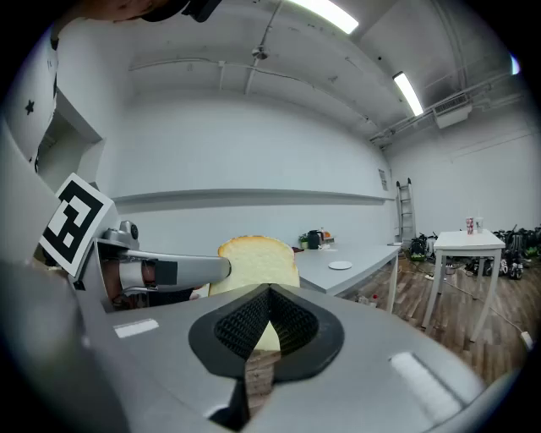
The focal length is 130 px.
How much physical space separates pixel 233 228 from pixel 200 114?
147.8 centimetres

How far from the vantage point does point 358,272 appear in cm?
59.0

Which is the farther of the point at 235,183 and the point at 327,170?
the point at 327,170

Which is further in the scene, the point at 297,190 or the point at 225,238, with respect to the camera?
the point at 297,190

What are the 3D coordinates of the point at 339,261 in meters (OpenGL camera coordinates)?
(0.480, -0.316, -0.808)

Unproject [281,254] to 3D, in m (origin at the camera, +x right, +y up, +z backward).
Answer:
(0.014, -0.048, -0.158)

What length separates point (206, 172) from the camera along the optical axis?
1.19m

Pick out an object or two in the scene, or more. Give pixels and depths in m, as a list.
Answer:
- slice [253, 260]: 0.153 m

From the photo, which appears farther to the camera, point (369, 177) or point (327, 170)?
point (369, 177)

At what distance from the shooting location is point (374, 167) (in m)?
2.40

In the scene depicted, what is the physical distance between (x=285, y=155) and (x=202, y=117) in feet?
3.79

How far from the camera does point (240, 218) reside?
4.533ft

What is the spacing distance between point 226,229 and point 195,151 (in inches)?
36.00

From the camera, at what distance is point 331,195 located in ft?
6.30

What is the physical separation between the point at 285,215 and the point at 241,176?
0.70 meters

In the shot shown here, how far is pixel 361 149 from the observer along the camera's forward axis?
2311mm

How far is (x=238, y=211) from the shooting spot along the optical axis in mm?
1386

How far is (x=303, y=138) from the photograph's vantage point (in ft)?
5.60
